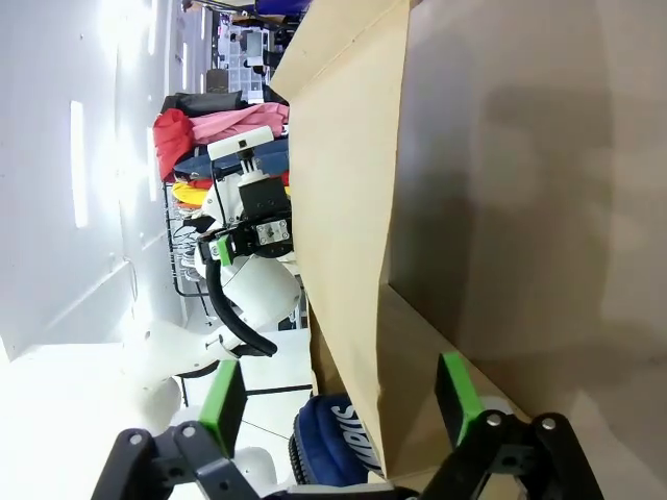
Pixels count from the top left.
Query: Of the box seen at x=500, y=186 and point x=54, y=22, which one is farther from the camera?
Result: Point x=54, y=22
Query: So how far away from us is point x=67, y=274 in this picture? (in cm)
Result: 252.0 centimetres
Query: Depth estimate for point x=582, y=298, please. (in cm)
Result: 13.0 centimetres
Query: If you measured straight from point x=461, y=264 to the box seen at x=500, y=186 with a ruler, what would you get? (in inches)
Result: 2.6 inches
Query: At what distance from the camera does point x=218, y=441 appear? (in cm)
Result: 10.1 centimetres
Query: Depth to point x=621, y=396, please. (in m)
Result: 0.106 metres
